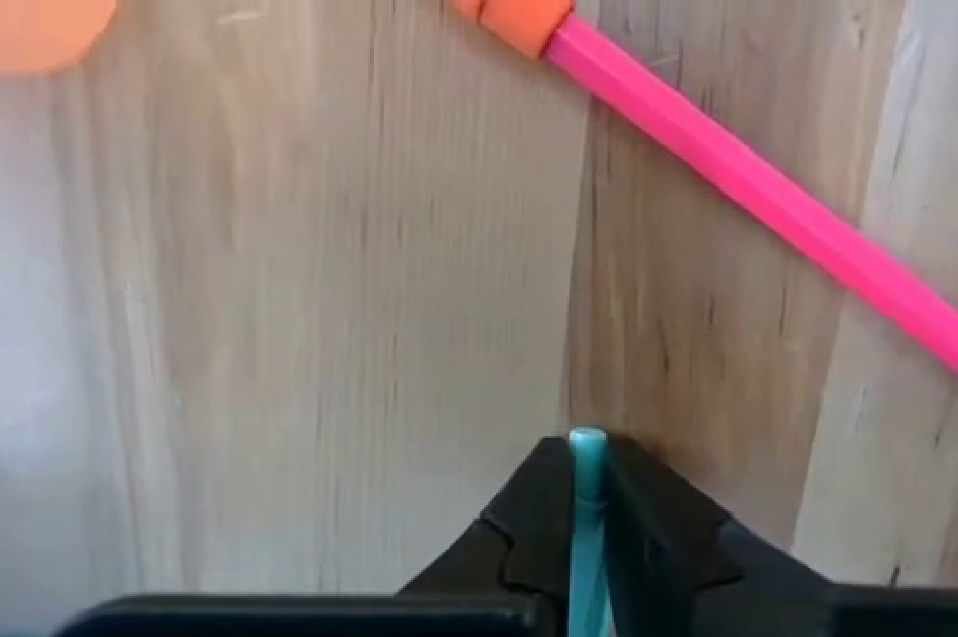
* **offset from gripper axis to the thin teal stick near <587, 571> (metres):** 0.001 left, then 0.014 down
